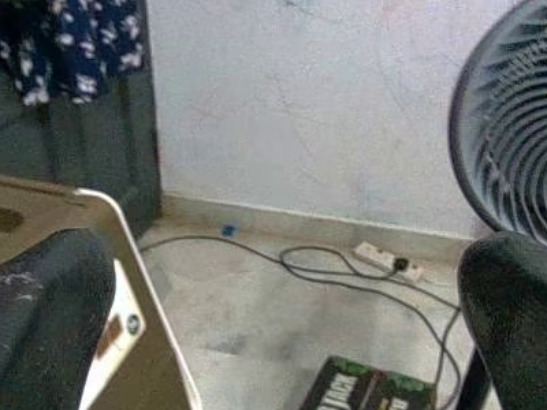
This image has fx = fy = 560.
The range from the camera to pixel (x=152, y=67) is 1.387 metres.
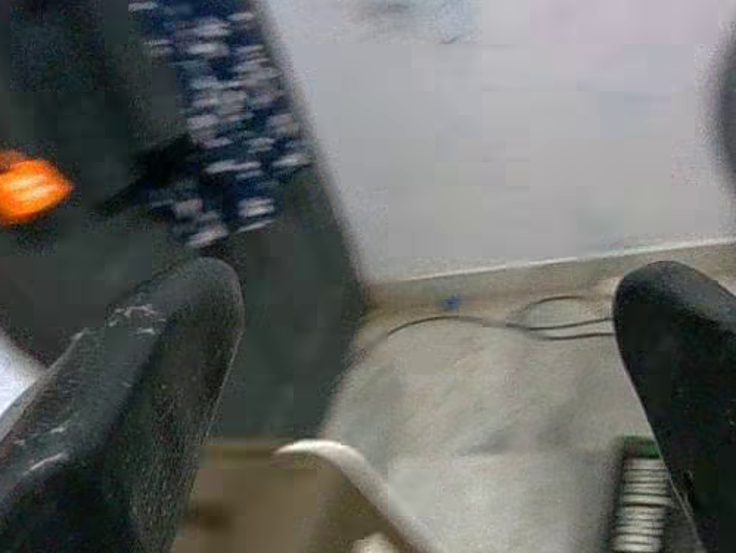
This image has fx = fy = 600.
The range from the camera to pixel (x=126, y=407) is 0.062 metres.
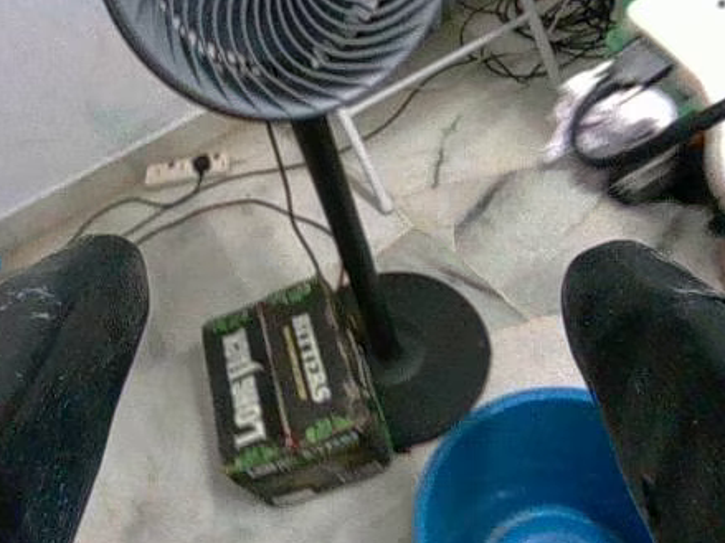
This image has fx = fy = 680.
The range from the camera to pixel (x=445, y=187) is 1.170 metres.
